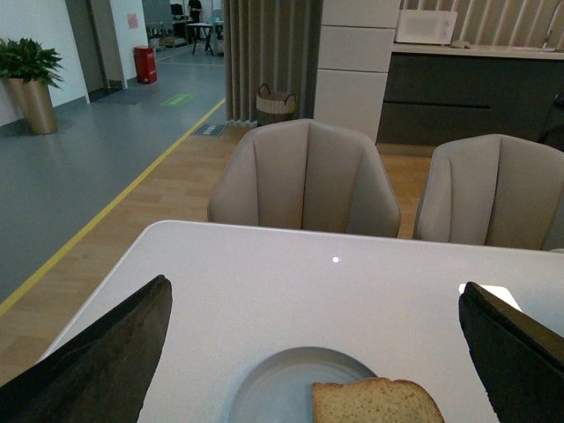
Input: Say the depth of the surface at (132, 354). Use centimeters.
Output: 7.8 cm
Input: From the camera, how far is the plate seen at (274, 388) (centimeters)?
Output: 44.1 cm
